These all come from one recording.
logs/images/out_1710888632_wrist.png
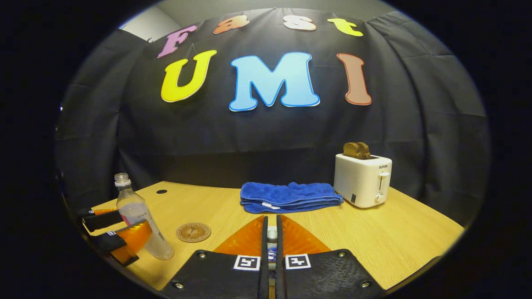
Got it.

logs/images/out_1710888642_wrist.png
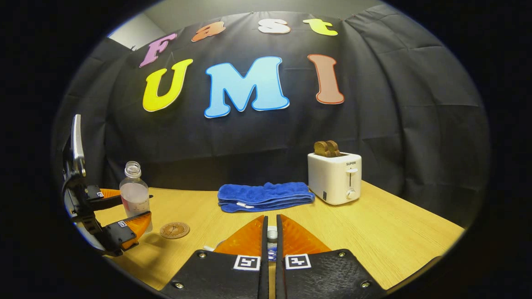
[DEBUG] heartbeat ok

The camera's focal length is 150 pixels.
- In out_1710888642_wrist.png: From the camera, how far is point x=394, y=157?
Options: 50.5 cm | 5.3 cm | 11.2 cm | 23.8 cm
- 50.5 cm
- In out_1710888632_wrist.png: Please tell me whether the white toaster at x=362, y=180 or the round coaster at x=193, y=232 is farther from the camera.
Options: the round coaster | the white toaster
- the white toaster
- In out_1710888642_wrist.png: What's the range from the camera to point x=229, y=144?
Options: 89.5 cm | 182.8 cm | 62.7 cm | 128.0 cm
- 62.7 cm
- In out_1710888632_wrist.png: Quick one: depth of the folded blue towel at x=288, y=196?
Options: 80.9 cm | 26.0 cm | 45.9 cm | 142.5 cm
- 45.9 cm
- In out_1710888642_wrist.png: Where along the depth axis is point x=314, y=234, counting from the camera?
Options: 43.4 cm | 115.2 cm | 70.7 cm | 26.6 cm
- 26.6 cm
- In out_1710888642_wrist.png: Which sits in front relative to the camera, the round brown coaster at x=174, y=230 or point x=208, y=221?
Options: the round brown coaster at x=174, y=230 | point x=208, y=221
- the round brown coaster at x=174, y=230
